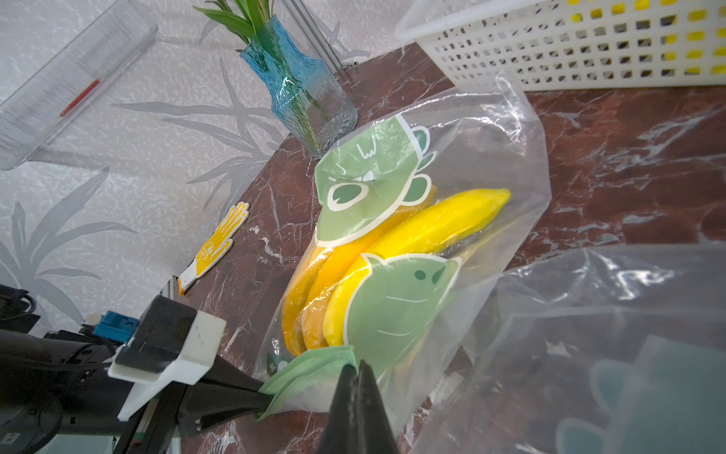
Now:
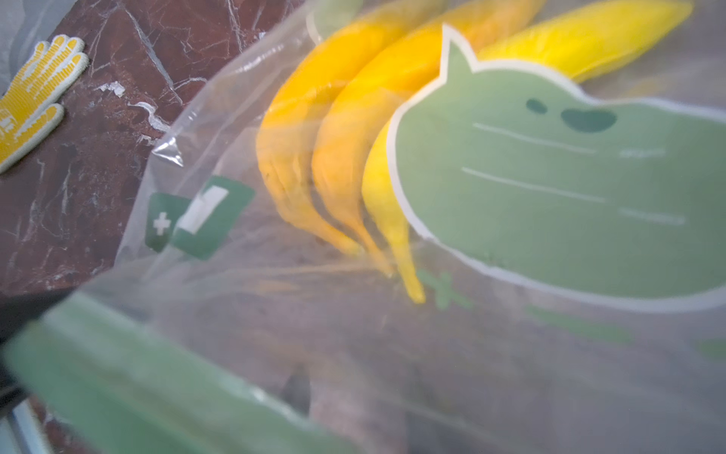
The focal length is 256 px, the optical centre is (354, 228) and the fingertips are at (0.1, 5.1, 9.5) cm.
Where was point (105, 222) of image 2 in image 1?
[233, 306]
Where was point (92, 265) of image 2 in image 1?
[223, 330]
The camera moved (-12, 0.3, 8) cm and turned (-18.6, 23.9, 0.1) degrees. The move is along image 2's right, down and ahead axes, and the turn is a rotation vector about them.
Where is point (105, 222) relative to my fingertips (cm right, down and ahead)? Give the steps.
Same point in image 1: (233, 306)
Lens distortion: small, but non-square pixels can throw off triangulation
Depth by eye: about 23.1 cm
Right of the camera = (x - centre x) * depth / focal length = (105 - 354) * 23.1 / 256 = -22.5 cm
Down from the camera = (y - centre y) * depth / focal length = (222 - 228) * 23.1 / 256 = -0.5 cm
From the fingertips = (right, down, depth) - fingertips = (-22.5, -0.5, 23.1) - (0.1, 5.1, 9.5) = (-22.6, -5.6, 13.6) cm
Between the fingers? no
